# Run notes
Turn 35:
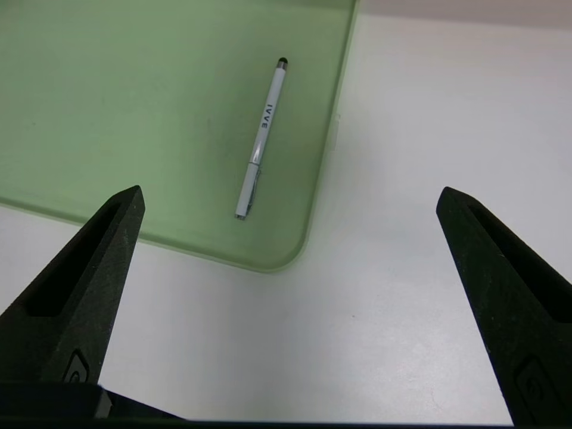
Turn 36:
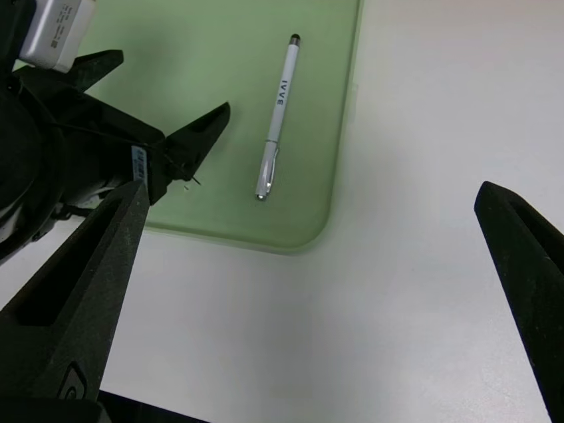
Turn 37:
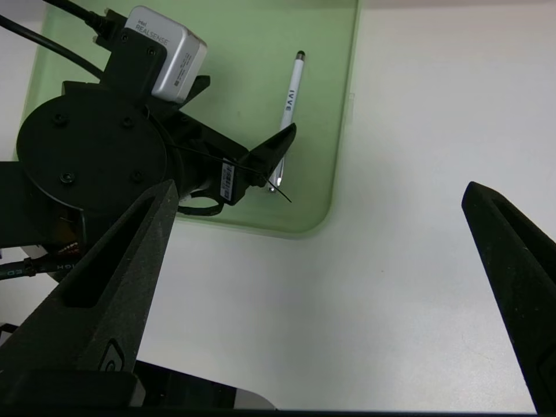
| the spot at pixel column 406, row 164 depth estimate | 32.5 centimeters |
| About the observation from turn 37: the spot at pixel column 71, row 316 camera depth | 7.0 centimeters |
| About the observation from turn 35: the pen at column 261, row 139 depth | 32.5 centimeters |
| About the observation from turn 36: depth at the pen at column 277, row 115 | 35.1 centimeters |
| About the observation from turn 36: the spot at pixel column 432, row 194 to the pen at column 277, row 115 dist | 13.6 centimeters |
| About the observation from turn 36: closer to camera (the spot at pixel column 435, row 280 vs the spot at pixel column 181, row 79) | the spot at pixel column 435, row 280 |
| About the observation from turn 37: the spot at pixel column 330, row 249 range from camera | 33.3 centimeters |
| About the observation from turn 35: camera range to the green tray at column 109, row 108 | 35.5 centimeters |
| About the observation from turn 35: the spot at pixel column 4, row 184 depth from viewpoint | 36.9 centimeters |
